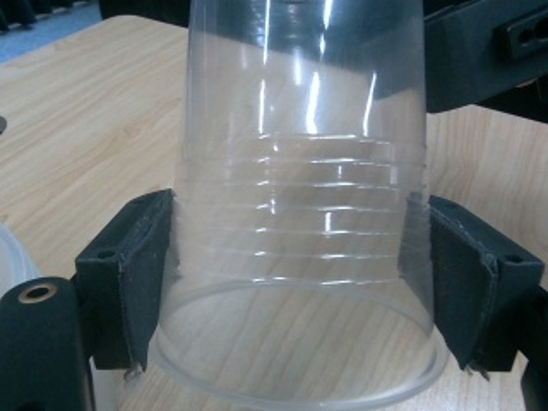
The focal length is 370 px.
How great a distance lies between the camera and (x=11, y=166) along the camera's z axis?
250mm

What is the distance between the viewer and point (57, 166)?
0.252 meters

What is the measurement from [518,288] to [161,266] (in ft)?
0.242

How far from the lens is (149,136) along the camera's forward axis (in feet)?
0.921

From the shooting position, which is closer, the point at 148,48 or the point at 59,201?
the point at 59,201

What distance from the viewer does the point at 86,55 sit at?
37.2 cm

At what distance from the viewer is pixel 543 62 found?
10.2 cm

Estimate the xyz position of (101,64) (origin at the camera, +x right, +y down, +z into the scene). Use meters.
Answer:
(-0.171, -0.141, 0.360)

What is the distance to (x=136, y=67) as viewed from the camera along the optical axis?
35.7cm

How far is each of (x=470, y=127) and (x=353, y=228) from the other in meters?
0.279

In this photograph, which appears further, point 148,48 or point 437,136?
point 148,48

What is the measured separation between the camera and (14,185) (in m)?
0.237

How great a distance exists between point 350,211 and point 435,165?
22.1 centimetres

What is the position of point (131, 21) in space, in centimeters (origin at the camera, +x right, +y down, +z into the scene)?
(-17.2, -22.1, 43.6)

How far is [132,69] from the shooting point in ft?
1.165

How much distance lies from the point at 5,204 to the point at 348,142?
0.778ft

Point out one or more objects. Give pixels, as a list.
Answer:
- cup (303, 196)

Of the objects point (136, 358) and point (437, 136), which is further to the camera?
point (437, 136)
